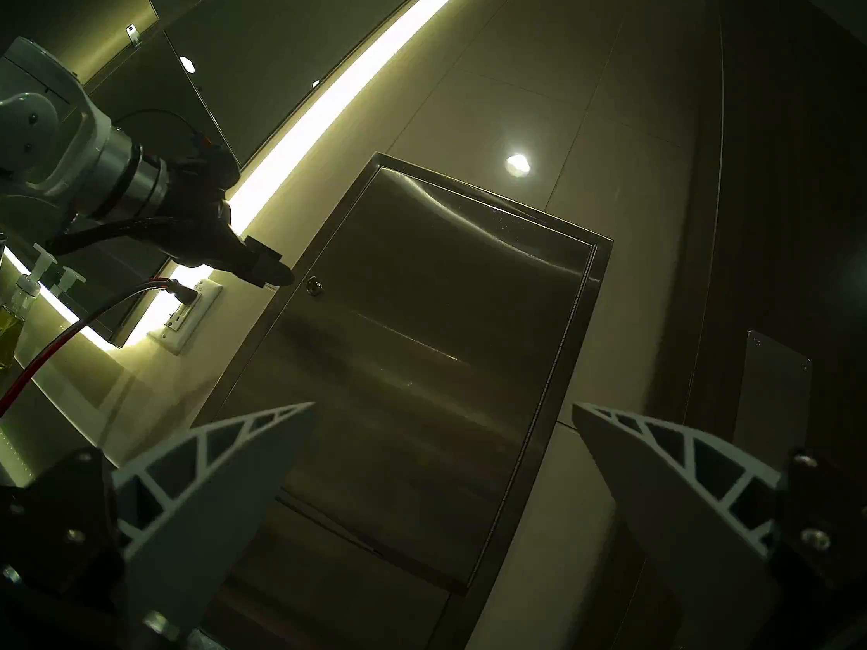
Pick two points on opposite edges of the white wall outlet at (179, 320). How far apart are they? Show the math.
Actual size ~ 12.0 cm
Edges: (162, 345), (208, 279)
Apparent size = sqrt((208 - 162)**2 + (345 - 279)**2) = 80 px
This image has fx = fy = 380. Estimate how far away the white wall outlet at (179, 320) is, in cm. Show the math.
Depth = focal length * actual size / apparent size = 380 * 12.0 / 80 = 57.0 cm
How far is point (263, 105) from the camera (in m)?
0.65
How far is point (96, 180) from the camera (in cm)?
23.8
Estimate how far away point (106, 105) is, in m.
0.72
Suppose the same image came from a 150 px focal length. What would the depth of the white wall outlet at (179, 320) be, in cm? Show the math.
Depth = focal length * actual size / apparent size = 150 * 12.0 / 80 = 22.5 cm
